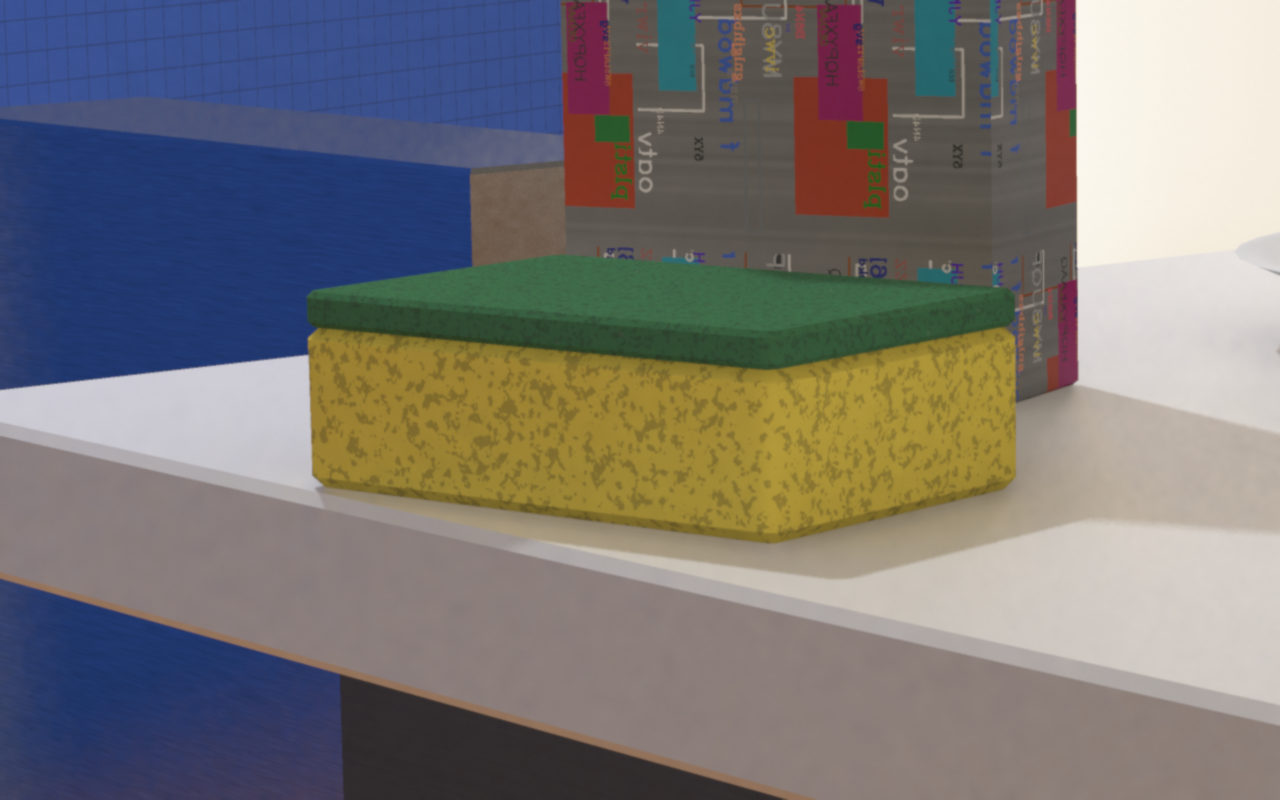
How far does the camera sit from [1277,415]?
778 mm

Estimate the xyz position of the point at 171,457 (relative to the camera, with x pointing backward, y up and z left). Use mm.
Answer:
(-755, -10, 82)

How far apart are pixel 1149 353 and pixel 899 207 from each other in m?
0.093

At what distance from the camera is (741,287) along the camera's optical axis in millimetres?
709

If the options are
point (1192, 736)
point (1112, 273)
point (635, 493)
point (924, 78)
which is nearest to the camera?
point (1192, 736)

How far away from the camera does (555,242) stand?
3.008 m

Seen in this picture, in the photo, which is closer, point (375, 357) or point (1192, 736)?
point (1192, 736)

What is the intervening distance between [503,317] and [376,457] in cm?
3.8

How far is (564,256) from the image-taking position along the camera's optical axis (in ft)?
2.492

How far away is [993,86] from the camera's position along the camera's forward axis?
0.781 m

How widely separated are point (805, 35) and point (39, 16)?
3.616m

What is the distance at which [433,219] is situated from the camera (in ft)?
9.841

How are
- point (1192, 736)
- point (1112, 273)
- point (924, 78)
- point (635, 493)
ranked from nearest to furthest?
point (1192, 736) < point (635, 493) < point (924, 78) < point (1112, 273)

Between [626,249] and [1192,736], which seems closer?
[1192,736]

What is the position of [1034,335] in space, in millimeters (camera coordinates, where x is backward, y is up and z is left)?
(-803, 12, -74)

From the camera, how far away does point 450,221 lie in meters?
2.983

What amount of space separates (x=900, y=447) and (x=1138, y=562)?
55mm

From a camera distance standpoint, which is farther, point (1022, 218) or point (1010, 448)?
point (1022, 218)

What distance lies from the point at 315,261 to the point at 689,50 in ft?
7.648

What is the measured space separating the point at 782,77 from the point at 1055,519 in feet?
0.503

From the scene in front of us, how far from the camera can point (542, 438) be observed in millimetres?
684

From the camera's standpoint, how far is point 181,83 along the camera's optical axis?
14.933 ft

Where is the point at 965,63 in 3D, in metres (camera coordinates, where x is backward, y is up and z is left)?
(-0.782, 0.061, -0.059)
